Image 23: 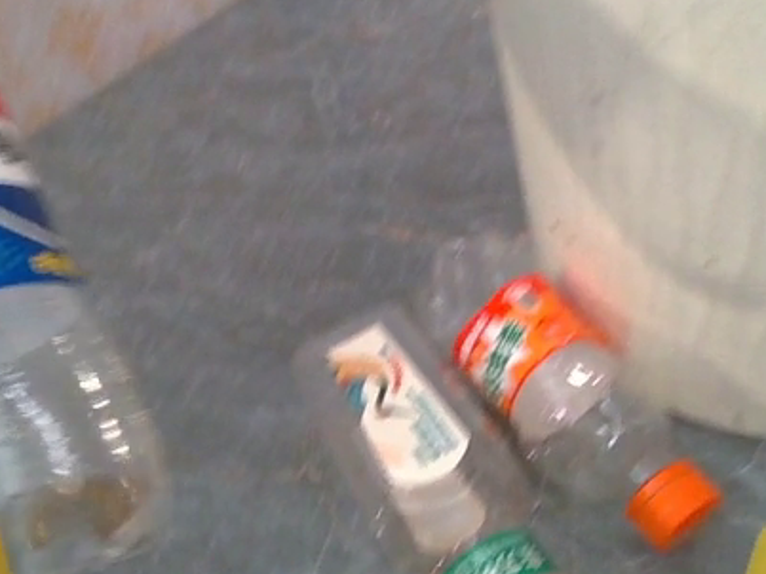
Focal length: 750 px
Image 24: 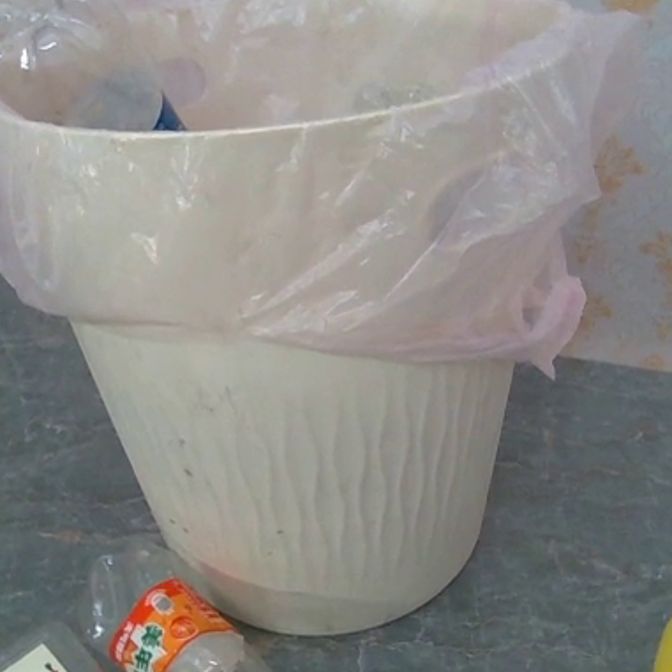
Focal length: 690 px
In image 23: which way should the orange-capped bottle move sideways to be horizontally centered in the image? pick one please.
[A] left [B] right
[A]
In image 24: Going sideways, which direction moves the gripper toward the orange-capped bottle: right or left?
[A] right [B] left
[B]
